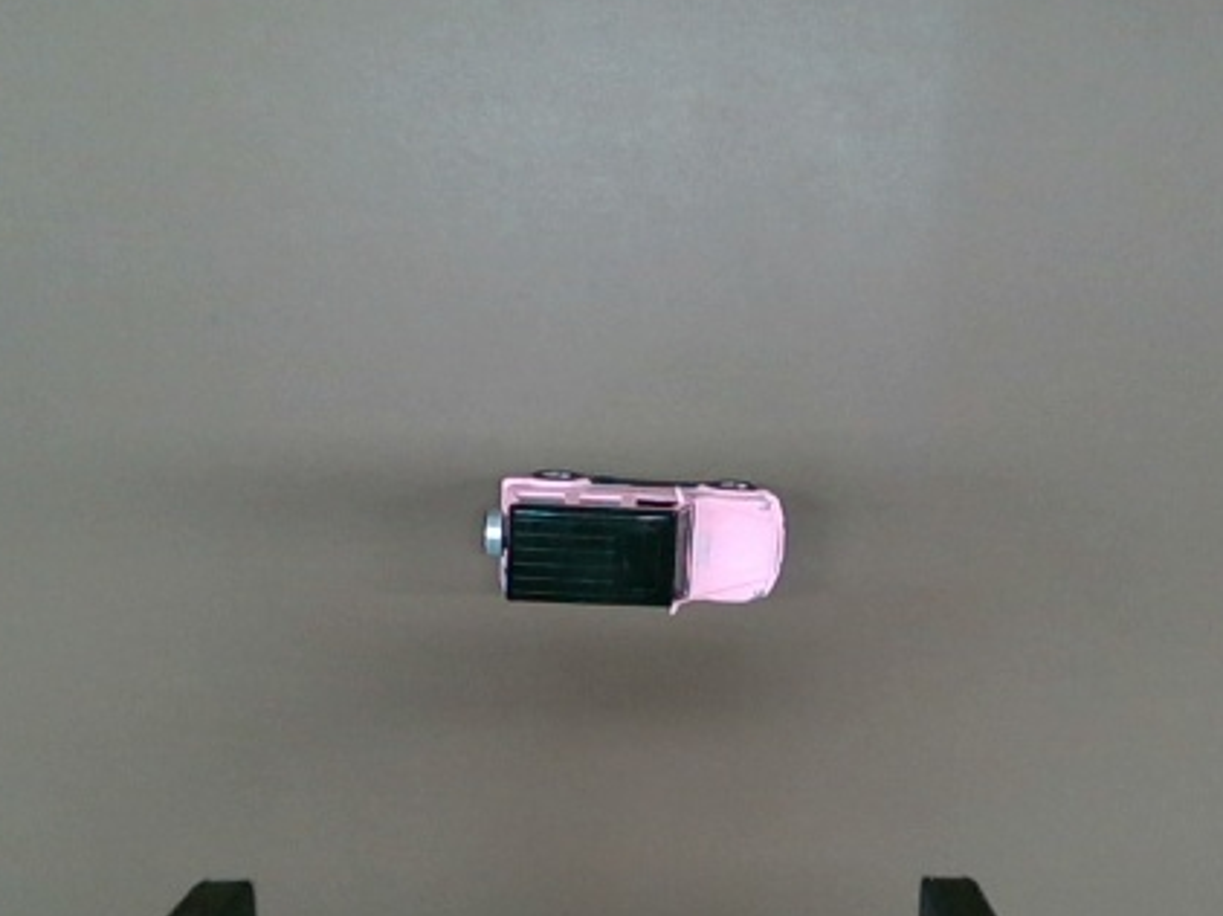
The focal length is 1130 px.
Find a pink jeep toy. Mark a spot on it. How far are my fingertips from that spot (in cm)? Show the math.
Where the fingertips would meet: pixel (590, 901), depth ≈ 16.4 cm
Pink jeep toy: pixel (578, 537), depth ≈ 47.4 cm
Ahead = object depth - fingertip depth = 47.4 - 16.4 = 31.0 cm
Right of the fingertips ≈ -2.4 cm
Down from the fingertips ≈ -3.7 cm
Straight-line distance = √(ahead² + right² + down²) = √(31.0² + (-2.4)² + (-3.7)²) = 31.3 cm
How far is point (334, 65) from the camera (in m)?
0.48
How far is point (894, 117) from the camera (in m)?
0.49
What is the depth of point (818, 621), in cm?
53.5
